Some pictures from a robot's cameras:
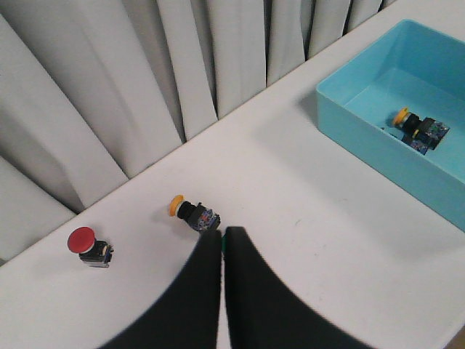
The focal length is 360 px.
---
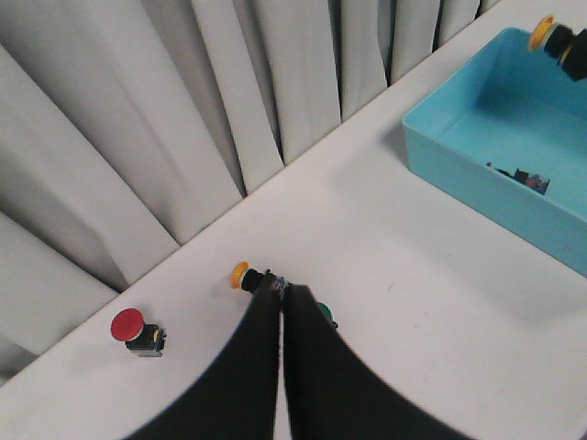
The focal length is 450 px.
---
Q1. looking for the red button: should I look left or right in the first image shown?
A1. Left

